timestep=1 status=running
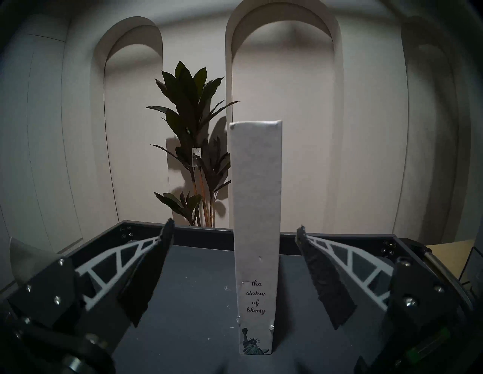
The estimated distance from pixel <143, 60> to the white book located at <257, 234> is 6.3 ft.
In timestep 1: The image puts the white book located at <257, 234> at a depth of 0.5 ft.
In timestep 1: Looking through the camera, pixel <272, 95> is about 4.5 ft away.
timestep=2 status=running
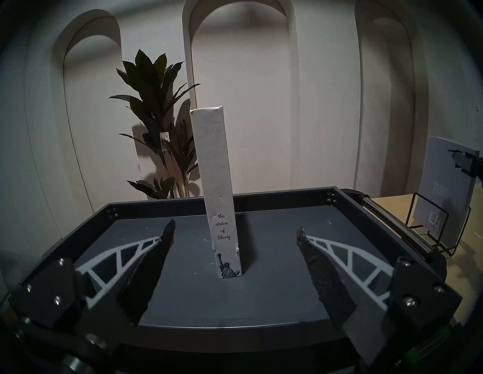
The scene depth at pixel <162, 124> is 4.0 ft.
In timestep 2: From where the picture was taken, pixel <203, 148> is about 0.7 ft away.
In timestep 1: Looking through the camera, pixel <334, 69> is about 4.0 ft away.
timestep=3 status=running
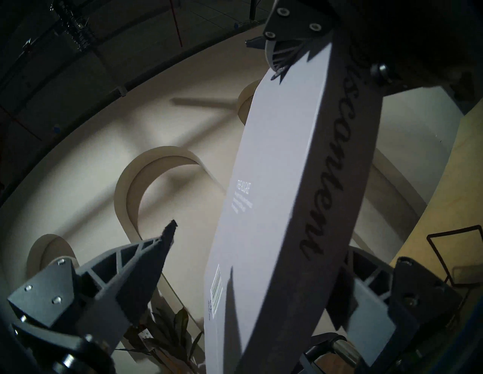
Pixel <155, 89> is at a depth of 5.8 ft.
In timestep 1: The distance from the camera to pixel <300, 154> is 4.7 ft.
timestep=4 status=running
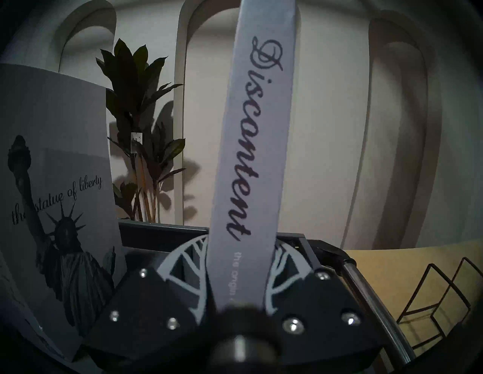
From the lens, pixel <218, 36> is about 4.0 ft away.
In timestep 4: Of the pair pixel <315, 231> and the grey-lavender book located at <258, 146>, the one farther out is pixel <315, 231>.
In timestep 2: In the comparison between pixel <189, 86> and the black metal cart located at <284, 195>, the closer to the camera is the black metal cart located at <284, 195>.
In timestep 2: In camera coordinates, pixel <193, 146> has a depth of 4.5 ft.
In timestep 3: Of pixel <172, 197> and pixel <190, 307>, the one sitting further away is pixel <172, 197>.
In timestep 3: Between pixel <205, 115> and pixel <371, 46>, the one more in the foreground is pixel <371, 46>.
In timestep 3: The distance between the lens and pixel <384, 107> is 5.4 ft.
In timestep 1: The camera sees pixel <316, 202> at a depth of 4.9 ft.
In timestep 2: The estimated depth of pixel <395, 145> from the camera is 5.1 ft.
